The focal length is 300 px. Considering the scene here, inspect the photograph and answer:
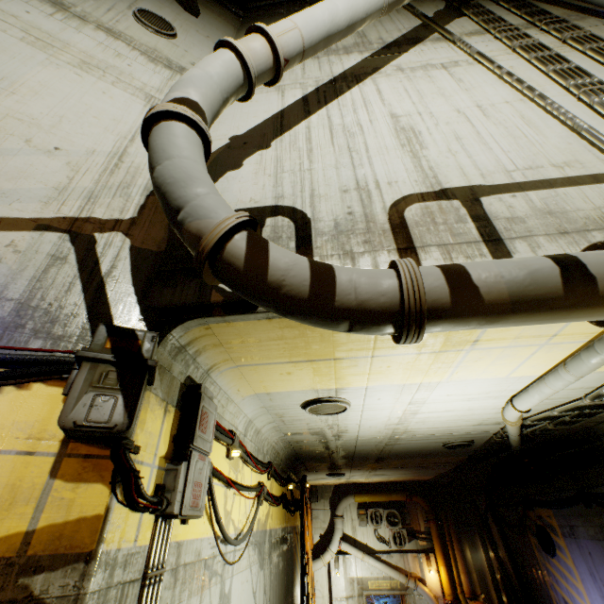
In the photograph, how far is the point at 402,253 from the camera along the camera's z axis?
304cm

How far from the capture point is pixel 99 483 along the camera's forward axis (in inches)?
84.5

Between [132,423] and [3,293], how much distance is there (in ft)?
5.25

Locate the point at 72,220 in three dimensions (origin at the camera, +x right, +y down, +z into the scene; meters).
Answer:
(-2.36, -0.84, 3.10)

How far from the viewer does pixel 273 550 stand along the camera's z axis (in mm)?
6805

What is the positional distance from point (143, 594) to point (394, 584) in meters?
17.9

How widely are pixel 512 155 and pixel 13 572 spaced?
19.3 feet

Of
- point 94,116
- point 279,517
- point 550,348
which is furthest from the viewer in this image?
point 279,517

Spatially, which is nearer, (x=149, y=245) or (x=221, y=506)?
(x=149, y=245)

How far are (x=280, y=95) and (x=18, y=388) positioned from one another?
5.88 meters

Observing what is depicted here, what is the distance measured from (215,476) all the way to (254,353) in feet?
5.21

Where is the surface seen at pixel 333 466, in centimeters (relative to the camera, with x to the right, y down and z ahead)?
(122, 636, 1166)

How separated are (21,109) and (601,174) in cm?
670

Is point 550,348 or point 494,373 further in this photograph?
point 494,373

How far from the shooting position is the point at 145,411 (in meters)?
2.60

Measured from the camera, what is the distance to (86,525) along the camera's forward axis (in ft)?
6.58

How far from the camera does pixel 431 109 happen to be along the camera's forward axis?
471 cm

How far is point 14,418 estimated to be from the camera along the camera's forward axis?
211cm

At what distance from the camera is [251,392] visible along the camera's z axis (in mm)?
4699

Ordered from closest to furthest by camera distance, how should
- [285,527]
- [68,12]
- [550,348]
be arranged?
[550,348] → [68,12] → [285,527]

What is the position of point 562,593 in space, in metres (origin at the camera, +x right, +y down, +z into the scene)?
(8.01, 8.94, 9.27)

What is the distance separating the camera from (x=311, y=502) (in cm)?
1702

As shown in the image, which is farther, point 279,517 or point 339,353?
point 279,517
